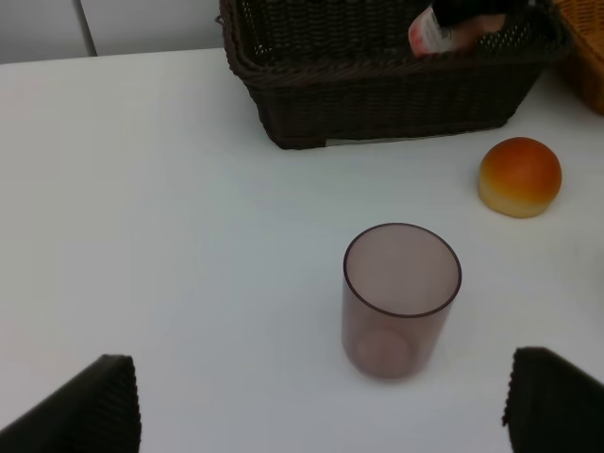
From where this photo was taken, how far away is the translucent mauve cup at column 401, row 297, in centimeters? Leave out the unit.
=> 39.4
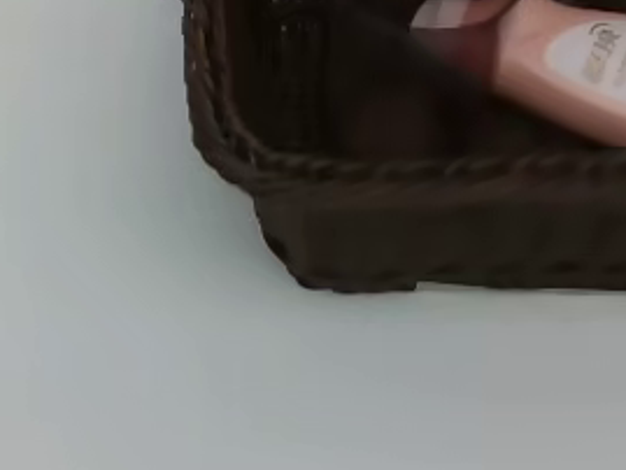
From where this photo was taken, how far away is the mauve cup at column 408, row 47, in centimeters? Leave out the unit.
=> 57.0
